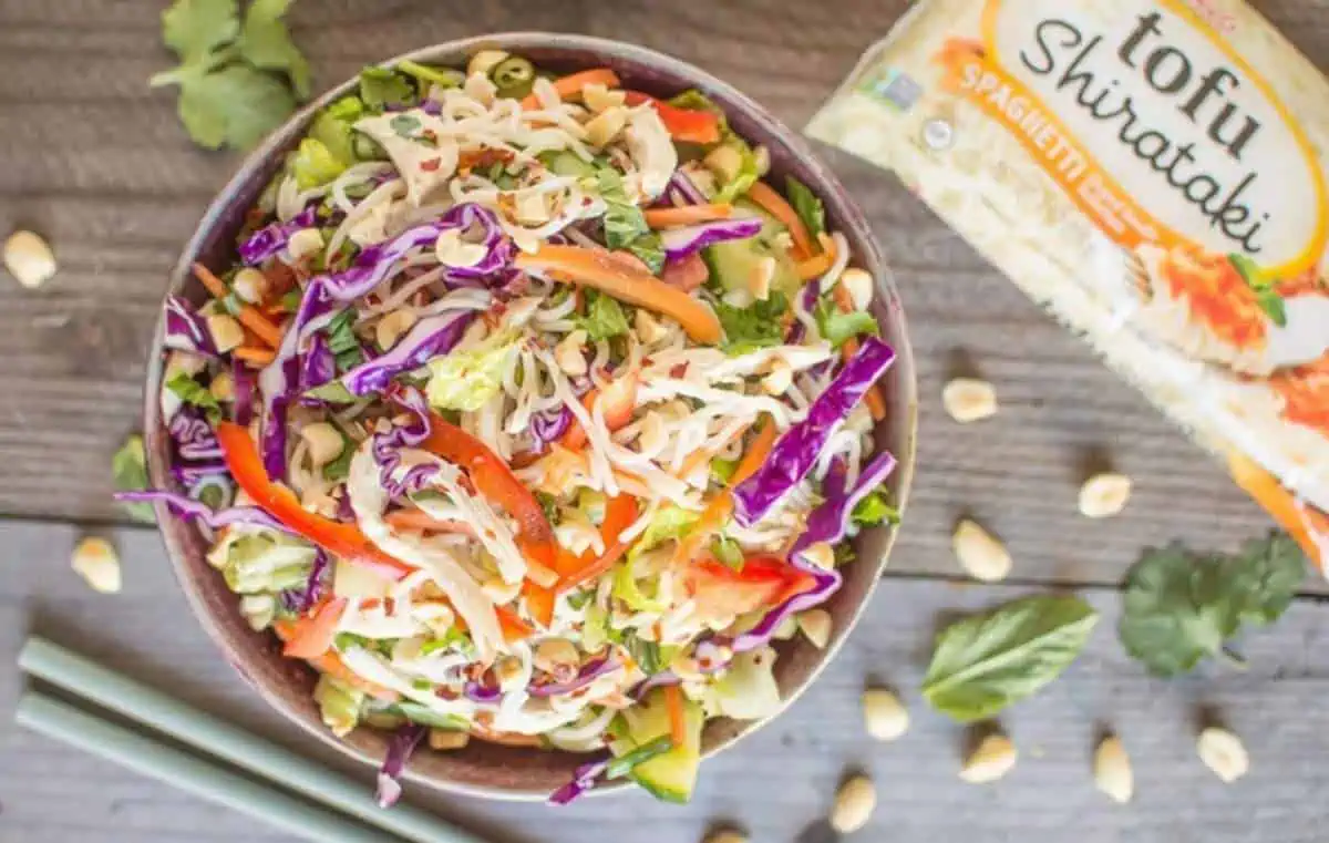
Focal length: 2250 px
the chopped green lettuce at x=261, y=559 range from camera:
58.3 cm
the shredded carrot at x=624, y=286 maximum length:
5.3 cm
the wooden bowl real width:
20.3 cm
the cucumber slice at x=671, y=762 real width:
2.0 cm
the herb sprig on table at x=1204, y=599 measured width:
3.9 cm
